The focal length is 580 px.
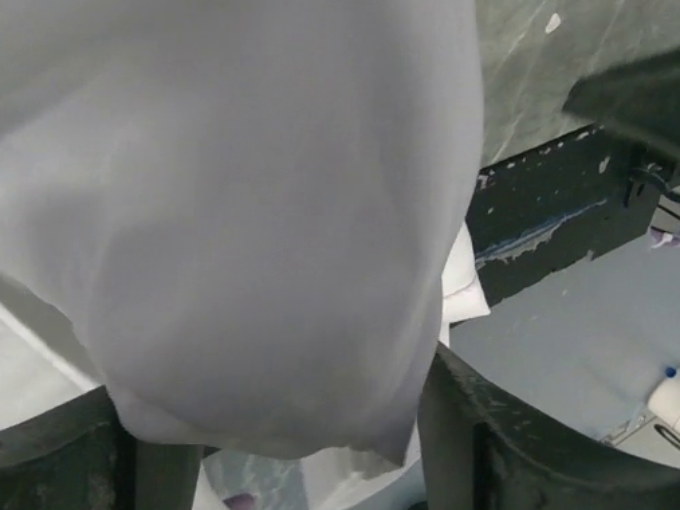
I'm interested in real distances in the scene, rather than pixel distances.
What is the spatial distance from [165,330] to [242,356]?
14 millimetres

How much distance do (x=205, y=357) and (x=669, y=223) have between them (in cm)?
50.1

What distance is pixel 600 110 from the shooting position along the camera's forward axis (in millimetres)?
168

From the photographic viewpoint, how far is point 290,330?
0.103 meters

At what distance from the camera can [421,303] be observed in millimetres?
118

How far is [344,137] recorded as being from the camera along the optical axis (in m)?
0.112

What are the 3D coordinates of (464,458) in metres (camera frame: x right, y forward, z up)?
(0.019, 0.088, -0.031)

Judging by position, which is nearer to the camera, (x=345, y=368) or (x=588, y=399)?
(x=345, y=368)

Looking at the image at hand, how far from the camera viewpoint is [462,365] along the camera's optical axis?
116 mm

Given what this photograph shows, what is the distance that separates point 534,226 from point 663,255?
217 mm

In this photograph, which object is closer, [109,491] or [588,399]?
[109,491]

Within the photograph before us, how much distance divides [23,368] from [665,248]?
515mm

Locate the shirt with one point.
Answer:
[169, 189]

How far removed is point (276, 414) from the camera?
0.104 meters

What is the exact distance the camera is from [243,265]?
0.336 feet

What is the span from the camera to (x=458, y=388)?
10.1cm

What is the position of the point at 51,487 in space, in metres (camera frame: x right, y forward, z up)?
(-0.033, 0.064, -0.026)

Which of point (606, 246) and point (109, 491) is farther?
point (606, 246)
